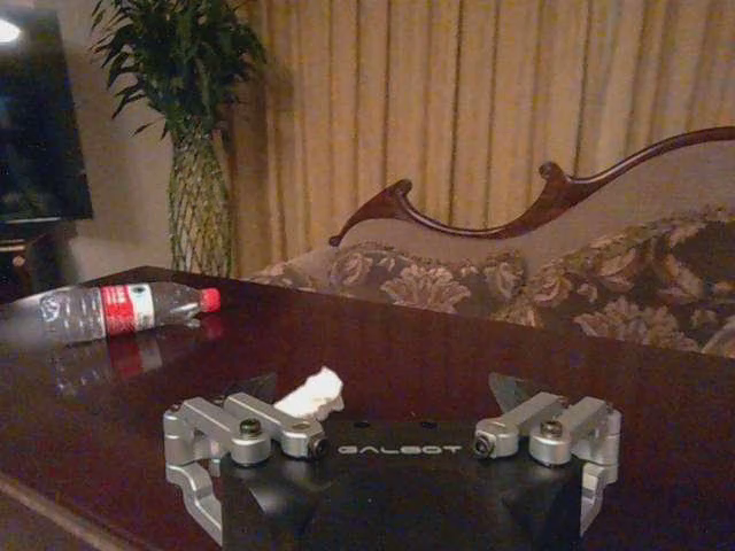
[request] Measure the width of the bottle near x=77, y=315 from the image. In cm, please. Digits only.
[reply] 5.7
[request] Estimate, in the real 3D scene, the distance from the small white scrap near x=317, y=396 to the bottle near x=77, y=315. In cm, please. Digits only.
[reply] 35.2
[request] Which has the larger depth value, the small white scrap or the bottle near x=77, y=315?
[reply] bottle
